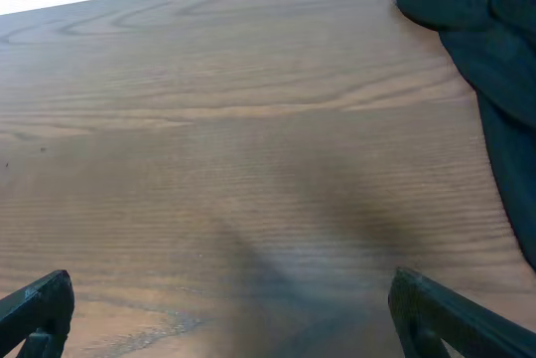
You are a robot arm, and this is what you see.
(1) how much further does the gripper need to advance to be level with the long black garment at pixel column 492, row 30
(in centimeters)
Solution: 26.4 centimeters.
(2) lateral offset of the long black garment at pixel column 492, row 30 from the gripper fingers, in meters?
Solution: 0.250 meters right.
